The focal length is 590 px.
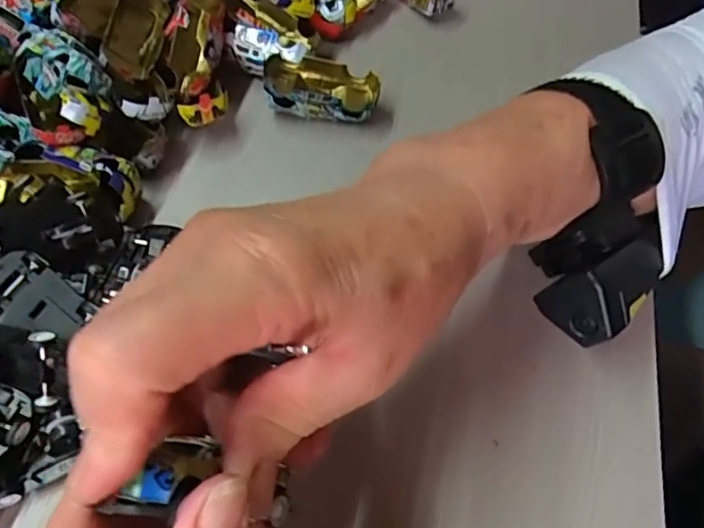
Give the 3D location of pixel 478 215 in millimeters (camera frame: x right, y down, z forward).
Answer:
(40, -15, 184)

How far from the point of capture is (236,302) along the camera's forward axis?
13.4cm

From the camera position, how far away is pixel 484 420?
24.6 centimetres

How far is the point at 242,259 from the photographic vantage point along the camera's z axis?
0.137m

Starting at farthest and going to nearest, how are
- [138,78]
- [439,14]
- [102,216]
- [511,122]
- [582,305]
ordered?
1. [439,14]
2. [138,78]
3. [102,216]
4. [582,305]
5. [511,122]

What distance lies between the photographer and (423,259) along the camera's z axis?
164mm

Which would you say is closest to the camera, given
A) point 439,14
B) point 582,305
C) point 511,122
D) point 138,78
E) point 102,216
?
point 511,122

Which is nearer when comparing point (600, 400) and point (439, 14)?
point (600, 400)

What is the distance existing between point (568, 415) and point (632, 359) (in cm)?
3.7

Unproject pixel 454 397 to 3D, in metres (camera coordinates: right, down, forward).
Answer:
(0.043, 0.056, 0.247)

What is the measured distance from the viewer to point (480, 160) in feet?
0.638

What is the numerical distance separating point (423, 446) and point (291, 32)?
0.255 meters

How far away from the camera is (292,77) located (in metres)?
0.337

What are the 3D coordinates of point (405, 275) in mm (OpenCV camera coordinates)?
(15, 3, 160)

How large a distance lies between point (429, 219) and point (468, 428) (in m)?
0.113

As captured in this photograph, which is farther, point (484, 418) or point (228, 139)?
point (228, 139)

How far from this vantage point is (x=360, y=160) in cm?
32.9

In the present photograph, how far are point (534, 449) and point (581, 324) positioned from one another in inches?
2.18

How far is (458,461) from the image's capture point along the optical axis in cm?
24.1

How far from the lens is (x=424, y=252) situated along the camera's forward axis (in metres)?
0.165

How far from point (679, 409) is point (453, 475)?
0.231 meters

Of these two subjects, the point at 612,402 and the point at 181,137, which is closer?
the point at 612,402

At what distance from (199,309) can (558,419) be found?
0.577ft
